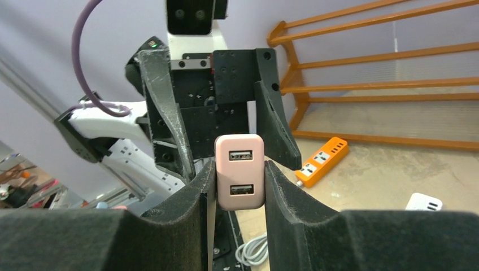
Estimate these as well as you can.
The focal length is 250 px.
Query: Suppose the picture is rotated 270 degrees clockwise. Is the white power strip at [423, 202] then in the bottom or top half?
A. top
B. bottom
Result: A.
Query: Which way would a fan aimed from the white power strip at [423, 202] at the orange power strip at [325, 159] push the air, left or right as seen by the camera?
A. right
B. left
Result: B.
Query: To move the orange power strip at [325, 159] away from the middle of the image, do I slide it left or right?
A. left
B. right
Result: B.
